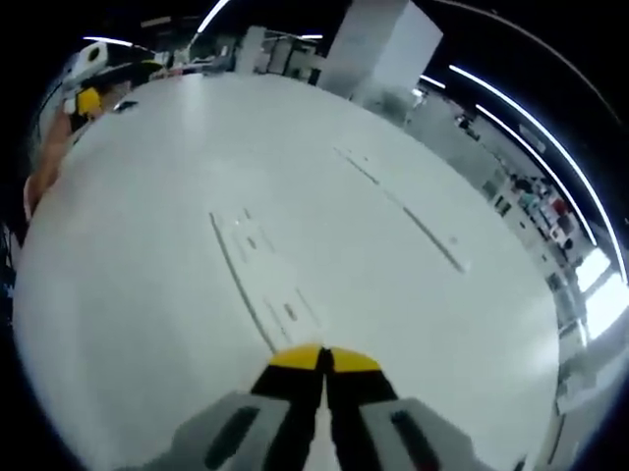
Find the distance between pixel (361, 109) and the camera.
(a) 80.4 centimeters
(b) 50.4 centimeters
(a) 80.4 centimeters
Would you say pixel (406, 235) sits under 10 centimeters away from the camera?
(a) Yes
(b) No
(b) No
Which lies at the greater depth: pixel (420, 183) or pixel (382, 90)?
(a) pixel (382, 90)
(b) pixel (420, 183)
(a) pixel (382, 90)
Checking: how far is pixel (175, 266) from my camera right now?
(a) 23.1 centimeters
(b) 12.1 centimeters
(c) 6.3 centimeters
(b) 12.1 centimeters
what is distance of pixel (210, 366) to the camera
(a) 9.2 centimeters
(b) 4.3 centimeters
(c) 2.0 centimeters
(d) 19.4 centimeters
(a) 9.2 centimeters
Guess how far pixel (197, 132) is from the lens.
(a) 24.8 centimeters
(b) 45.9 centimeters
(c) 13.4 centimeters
(a) 24.8 centimeters
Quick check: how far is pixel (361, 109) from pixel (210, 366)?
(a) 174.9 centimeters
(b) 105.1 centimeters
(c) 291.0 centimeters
(b) 105.1 centimeters
